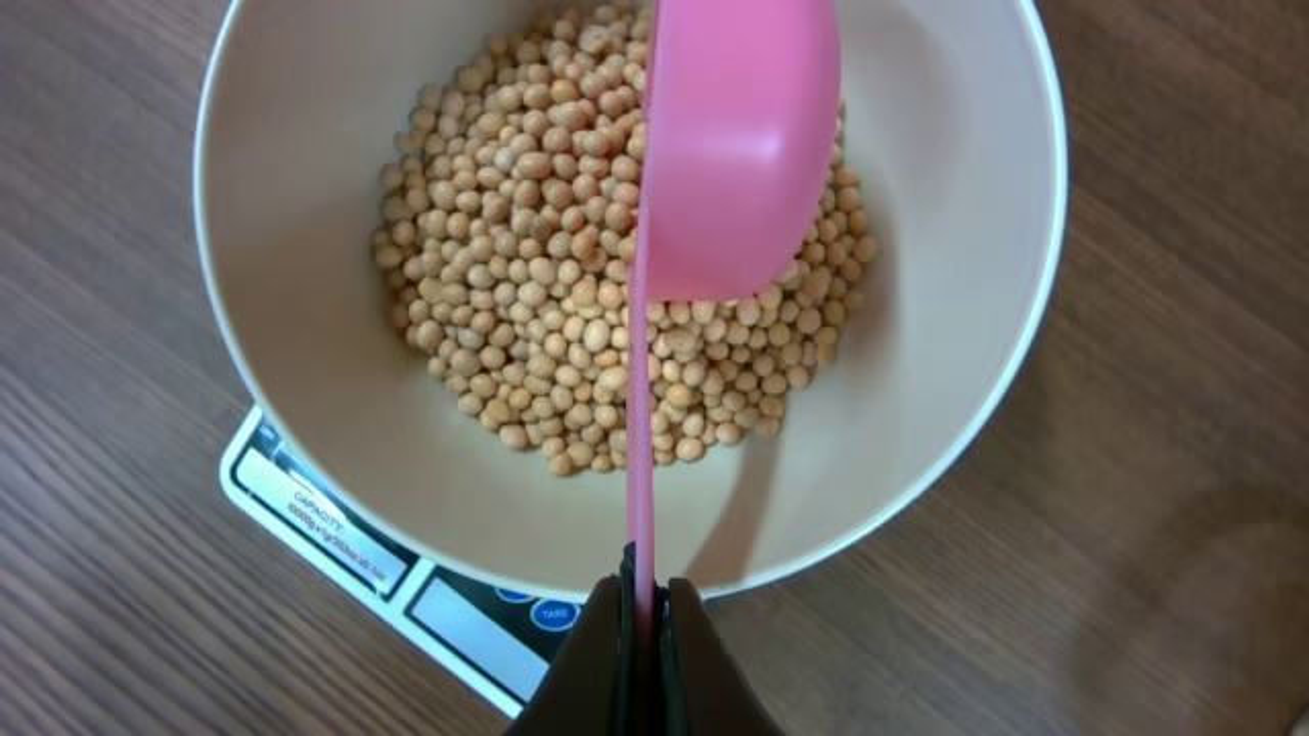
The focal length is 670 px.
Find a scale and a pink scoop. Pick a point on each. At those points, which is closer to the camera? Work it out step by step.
Scale: pixel (487, 630), depth ≈ 20.6 cm
Pink scoop: pixel (743, 70), depth ≈ 10.7 cm
Depths: 10.7 < 20.6
Closer to the camera: pink scoop
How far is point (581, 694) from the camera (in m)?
0.06
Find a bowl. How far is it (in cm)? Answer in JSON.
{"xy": [320, 68], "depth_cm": 14.8}
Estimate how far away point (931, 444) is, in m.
0.13
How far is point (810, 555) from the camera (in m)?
0.12
